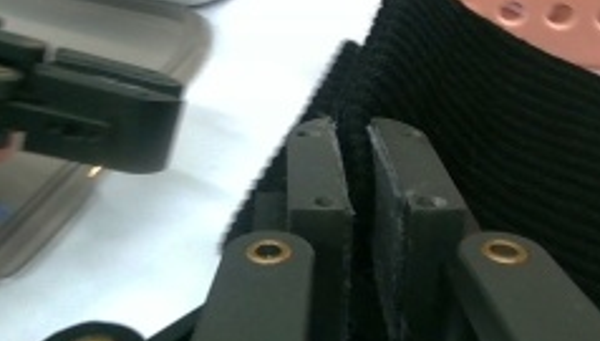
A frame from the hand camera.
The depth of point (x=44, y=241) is 188mm.
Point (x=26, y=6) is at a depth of 305mm.
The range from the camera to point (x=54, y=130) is 145mm.
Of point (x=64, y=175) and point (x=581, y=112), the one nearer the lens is point (x=581, y=112).
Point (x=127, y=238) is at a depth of 182mm.
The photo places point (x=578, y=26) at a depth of 169mm.
